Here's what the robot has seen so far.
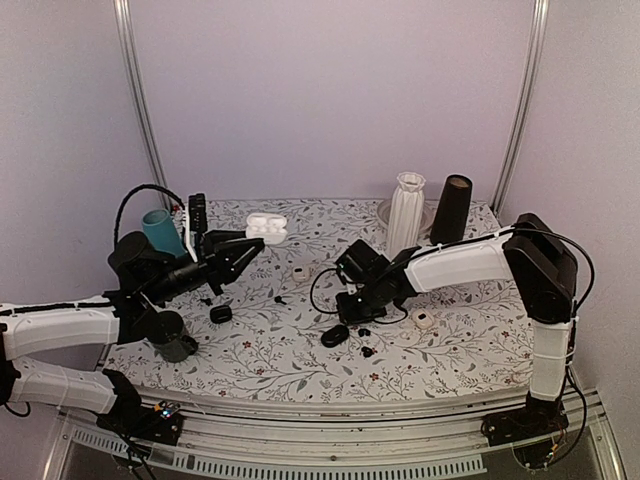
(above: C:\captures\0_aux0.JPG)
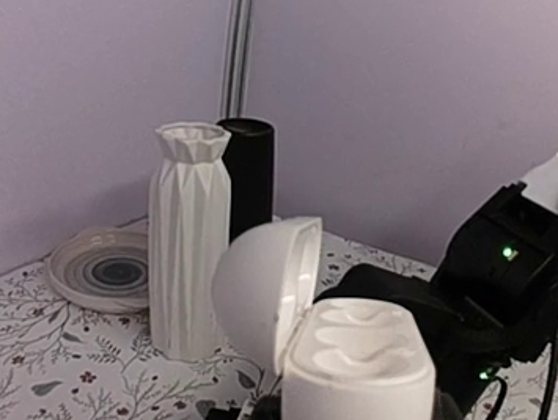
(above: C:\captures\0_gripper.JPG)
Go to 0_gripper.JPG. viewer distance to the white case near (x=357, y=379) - 73 mm
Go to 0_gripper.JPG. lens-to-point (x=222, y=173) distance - 503 mm
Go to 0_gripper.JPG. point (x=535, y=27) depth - 668 mm
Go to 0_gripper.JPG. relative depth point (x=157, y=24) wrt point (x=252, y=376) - 224 mm
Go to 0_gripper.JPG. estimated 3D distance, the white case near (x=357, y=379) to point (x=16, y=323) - 594 mm
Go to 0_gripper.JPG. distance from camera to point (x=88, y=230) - 737 mm
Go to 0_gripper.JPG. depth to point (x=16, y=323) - 564 mm
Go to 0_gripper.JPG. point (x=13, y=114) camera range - 606 mm
